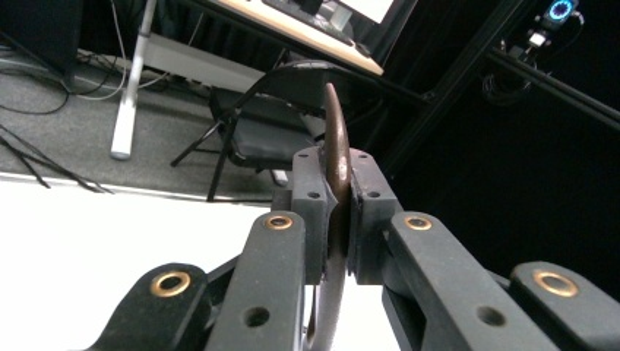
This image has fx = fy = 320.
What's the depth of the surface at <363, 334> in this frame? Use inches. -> 14.9
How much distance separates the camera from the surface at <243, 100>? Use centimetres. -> 91.0
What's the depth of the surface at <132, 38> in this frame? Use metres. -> 1.486
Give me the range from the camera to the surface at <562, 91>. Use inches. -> 37.9
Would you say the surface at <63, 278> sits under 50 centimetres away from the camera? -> yep
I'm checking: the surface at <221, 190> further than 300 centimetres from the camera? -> nope
